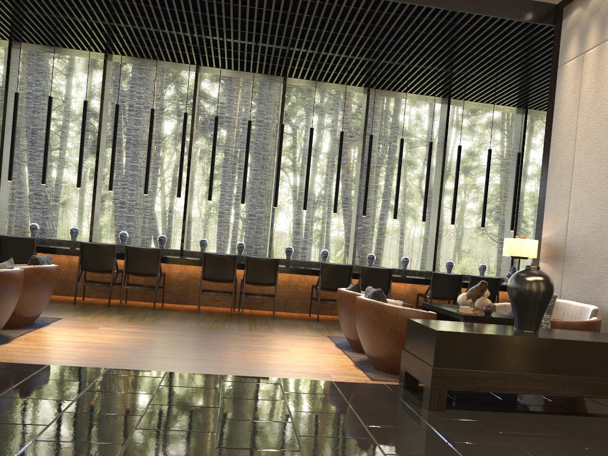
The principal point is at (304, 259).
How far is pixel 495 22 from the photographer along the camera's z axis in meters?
6.40

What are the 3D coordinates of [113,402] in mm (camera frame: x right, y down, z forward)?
(-1075, 809, 2970)

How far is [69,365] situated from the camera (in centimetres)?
372

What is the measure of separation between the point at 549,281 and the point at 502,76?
5654 mm

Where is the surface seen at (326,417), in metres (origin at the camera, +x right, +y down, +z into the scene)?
(0.13, 0.91, 3.04)

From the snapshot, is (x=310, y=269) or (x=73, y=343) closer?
(x=73, y=343)

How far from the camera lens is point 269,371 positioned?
13.3 ft

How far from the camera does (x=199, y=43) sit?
317 inches

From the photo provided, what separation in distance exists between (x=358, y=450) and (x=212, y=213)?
65.2 ft

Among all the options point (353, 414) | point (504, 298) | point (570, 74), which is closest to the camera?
point (353, 414)

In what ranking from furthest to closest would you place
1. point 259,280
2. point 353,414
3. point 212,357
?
1. point 259,280
2. point 212,357
3. point 353,414

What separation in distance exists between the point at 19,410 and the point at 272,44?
21.7 feet

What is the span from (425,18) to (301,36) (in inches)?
75.1

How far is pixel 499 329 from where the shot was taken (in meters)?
3.71

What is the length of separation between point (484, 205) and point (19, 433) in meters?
7.49

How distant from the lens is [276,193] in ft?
26.1

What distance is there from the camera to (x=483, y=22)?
6469 mm

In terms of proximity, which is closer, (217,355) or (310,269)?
(217,355)

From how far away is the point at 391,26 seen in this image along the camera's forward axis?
6.77m

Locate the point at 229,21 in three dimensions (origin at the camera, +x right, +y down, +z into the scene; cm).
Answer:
(-108, -344, 759)

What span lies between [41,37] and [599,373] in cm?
879

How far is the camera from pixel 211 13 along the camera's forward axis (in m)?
7.02

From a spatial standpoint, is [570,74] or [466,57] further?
[466,57]
